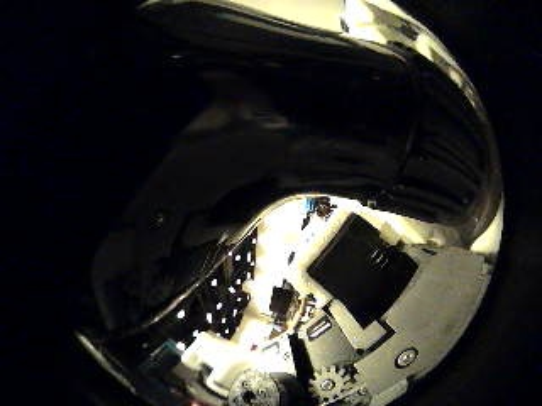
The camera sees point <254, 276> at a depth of 16.3 ft.
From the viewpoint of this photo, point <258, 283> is 15.7 ft away.
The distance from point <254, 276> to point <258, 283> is 1.1 ft.
